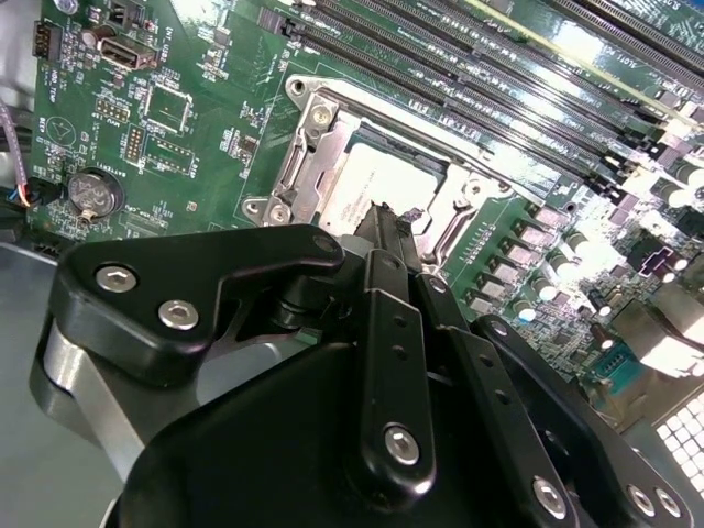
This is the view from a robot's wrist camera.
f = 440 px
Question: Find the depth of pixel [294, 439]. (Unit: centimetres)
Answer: 6.5

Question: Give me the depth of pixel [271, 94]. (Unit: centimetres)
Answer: 17.0

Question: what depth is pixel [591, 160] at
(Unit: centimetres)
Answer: 17.4

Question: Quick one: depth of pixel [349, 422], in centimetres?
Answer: 6.9

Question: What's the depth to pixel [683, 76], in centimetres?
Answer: 15.7

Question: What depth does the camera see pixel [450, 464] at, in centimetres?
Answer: 7.3

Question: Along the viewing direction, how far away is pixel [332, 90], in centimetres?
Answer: 16.6

